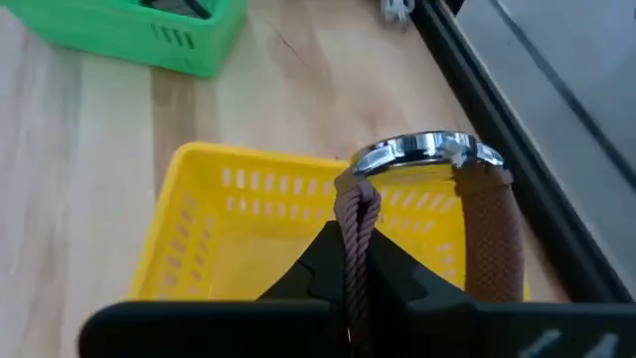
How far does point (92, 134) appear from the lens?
0.669 feet

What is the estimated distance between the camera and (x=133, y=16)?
0.188 metres

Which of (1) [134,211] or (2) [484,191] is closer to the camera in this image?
(2) [484,191]

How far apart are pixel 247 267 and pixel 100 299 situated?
7.4 cm

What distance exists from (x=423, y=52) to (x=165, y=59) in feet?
0.676

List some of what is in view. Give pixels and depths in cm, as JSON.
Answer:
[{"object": "wristwatch", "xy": [427, 151], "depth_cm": 8.8}, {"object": "strap", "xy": [491, 240], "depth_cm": 10.9}]

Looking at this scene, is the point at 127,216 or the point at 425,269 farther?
the point at 127,216

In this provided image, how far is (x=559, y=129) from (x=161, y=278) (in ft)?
4.079

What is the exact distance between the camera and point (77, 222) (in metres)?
0.178

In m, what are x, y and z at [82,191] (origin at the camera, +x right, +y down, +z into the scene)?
(-0.137, 0.006, 0.186)

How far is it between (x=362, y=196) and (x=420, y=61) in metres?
0.222

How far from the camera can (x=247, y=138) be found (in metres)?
0.216

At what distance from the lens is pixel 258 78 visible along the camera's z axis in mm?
243

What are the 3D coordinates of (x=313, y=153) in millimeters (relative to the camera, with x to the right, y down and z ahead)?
(-3, -18, 217)

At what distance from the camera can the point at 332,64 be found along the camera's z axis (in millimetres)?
259

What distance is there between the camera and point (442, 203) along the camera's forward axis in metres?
0.165

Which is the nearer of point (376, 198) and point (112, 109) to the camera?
point (376, 198)

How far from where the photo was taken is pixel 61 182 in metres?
0.187
